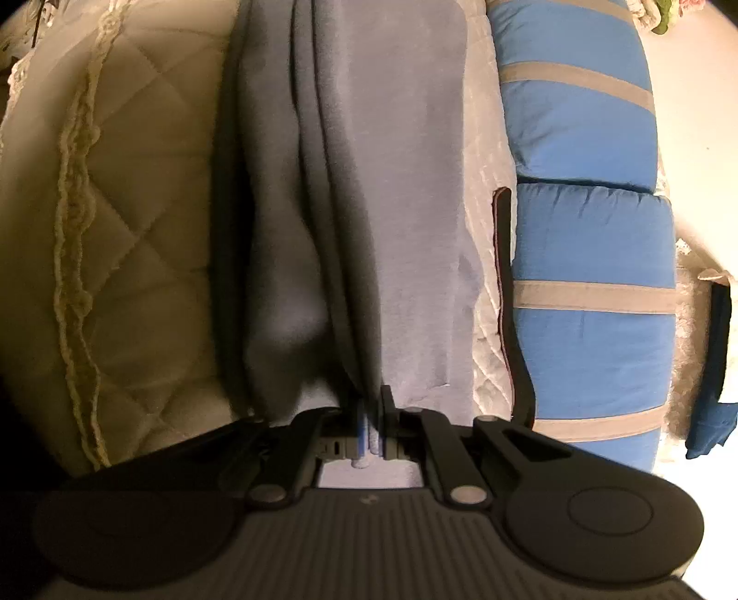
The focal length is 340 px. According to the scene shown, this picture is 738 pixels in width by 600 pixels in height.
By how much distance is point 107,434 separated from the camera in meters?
0.093

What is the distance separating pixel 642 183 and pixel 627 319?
26.1cm

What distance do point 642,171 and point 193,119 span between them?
68.0 centimetres

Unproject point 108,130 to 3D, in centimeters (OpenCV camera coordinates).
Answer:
(-9.0, -6.4, 8.0)

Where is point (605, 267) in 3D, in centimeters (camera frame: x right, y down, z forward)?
(37.6, -7.4, 44.3)

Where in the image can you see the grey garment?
(369, 208)

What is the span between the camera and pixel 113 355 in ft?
0.314

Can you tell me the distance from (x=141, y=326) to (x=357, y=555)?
10.6cm

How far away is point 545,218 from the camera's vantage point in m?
0.475

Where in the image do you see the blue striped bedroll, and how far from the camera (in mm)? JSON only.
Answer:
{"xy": [595, 259], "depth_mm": 448}

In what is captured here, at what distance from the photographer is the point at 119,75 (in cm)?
7.6

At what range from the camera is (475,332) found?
0.394 m

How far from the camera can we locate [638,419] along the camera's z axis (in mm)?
441

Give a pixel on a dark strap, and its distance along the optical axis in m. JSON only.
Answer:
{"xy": [505, 296], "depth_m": 0.455}

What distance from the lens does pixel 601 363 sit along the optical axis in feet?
1.490

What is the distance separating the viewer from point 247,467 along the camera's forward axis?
2.58 inches

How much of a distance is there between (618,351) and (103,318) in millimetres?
612

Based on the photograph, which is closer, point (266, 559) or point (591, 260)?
point (266, 559)

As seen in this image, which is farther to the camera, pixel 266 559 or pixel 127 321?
pixel 127 321

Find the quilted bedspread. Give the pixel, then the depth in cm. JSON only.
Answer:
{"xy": [138, 208], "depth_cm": 9.6}
